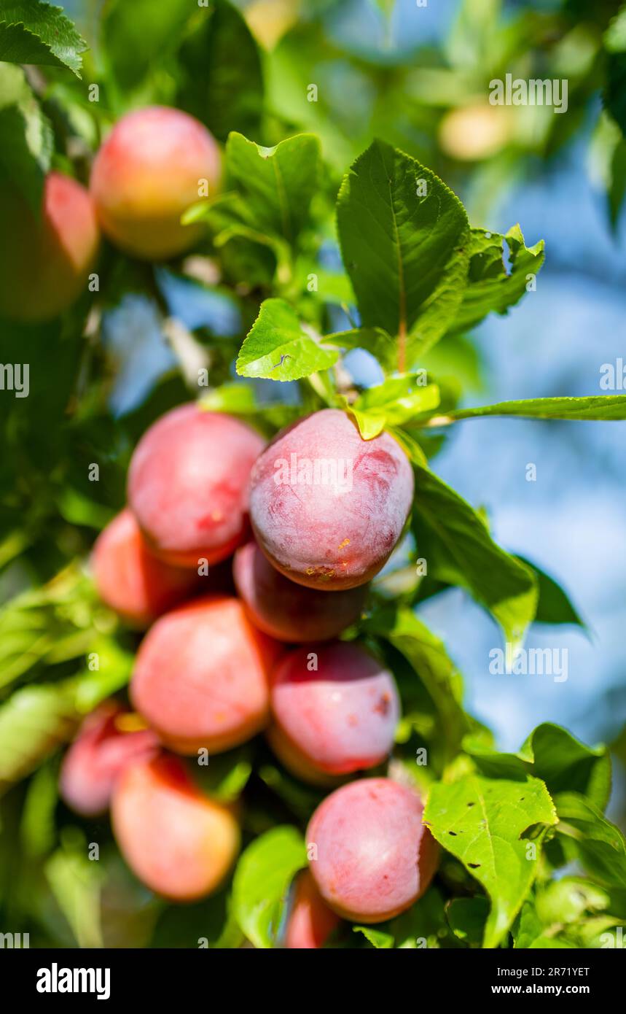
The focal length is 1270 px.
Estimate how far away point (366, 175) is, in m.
0.32
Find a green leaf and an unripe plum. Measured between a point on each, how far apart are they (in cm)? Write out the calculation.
Green leaf: pixel (402, 246), depth ~ 33.1 cm
Unripe plum: pixel (329, 500), depth ~ 31.0 cm
Difference in the image plane ~ 6.9 cm
Depth difference = 33.1 - 31.0 = 2.1 cm
Distance = sqrt(difference in the image plane**2 + depth difference**2) = sqrt(6.9**2 + 2.1**2) = 7.2 cm
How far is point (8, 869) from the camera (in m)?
0.45
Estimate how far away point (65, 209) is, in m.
0.40
